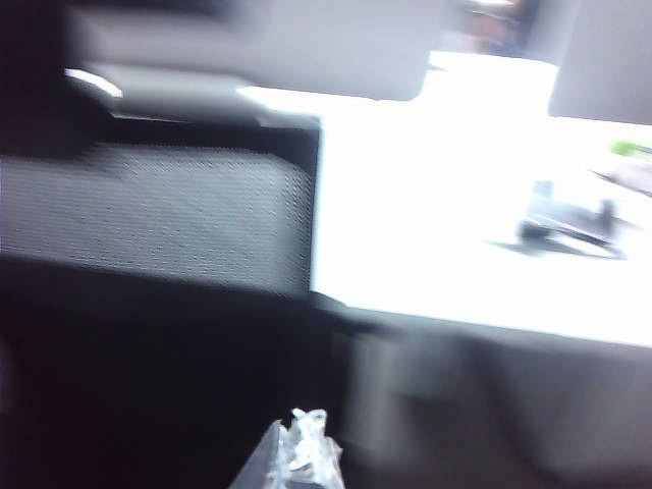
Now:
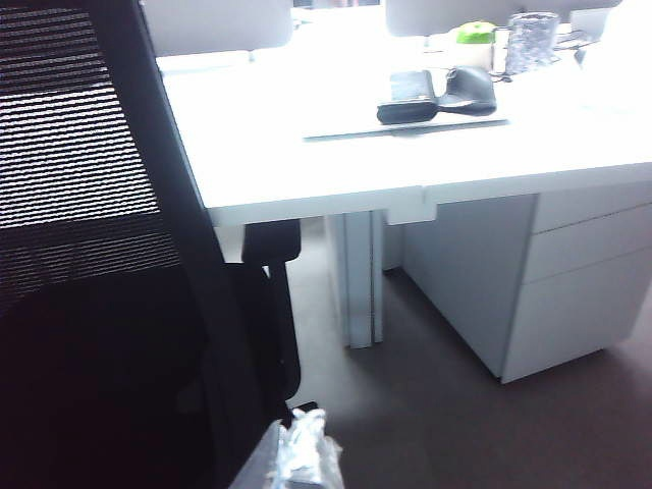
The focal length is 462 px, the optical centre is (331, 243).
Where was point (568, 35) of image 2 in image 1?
out of view
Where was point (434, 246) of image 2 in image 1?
hidden
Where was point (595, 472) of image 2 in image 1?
out of view
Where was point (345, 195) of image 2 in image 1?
[444, 312]
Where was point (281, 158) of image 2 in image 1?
[387, 249]
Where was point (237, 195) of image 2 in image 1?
[343, 287]
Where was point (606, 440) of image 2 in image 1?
out of view
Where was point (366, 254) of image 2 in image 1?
hidden
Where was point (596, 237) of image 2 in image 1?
out of view
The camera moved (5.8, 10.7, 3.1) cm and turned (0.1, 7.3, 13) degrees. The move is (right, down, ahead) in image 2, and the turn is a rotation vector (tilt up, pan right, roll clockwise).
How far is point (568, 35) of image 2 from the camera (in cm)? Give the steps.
Same point in image 1: out of view, so can't triangulate
Depth by eye: about 105.0 cm
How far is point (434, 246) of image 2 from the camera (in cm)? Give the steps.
Same point in image 1: hidden, so can't triangulate
Depth by eye: about 137.4 cm
